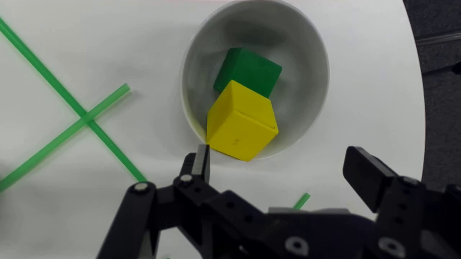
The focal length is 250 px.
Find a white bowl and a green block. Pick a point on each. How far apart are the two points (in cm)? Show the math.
White bowl: pixel (306, 54), depth: about 26.1 cm
Green block: pixel (257, 72), depth: about 25.3 cm
Difference in the image plane: about 5.6 cm
Depth difference = 26.1 - 25.3 = 0.8 cm
Distance = sqrt(difference in the image plane^2 + depth difference^2) = sqrt(5.6^2 + 0.8^2) = 5.7 cm
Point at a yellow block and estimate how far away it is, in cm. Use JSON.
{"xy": [241, 123], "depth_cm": 20.9}
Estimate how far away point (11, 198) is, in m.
0.278
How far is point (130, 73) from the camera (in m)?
0.276
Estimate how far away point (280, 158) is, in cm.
36.2
